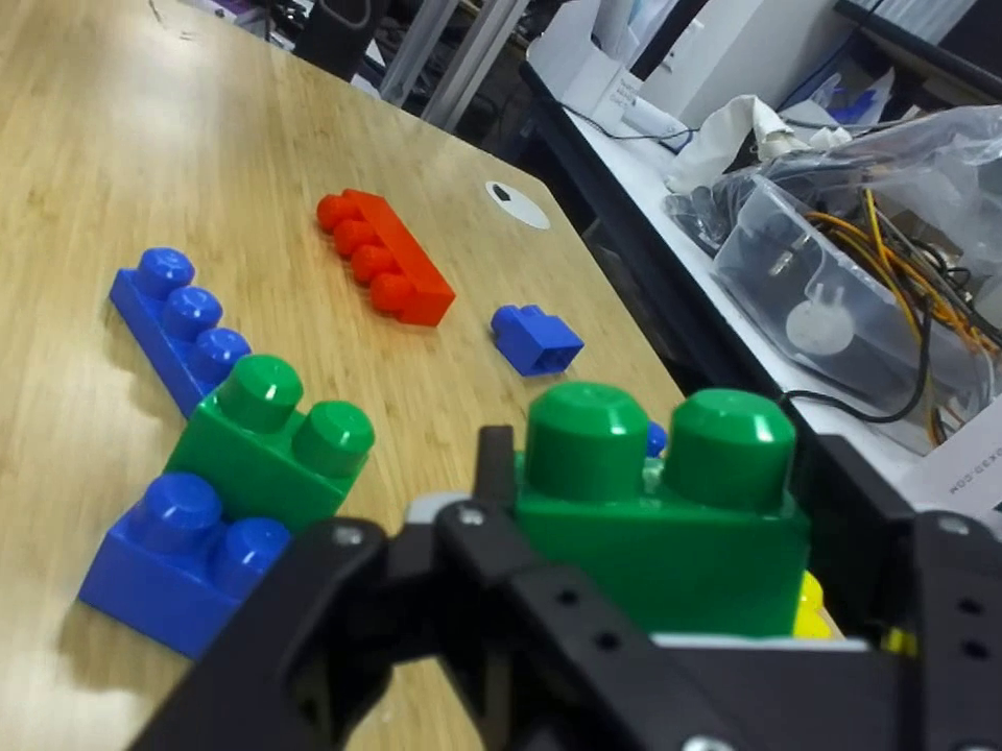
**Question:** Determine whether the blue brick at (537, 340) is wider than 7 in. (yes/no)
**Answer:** No

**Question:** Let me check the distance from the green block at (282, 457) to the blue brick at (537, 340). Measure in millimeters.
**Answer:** Straight line: 335 mm.

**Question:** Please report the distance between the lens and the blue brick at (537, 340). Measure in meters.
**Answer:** Depth: 0.591 m.

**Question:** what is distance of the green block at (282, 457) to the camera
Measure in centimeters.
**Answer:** It's 27.5 cm away.

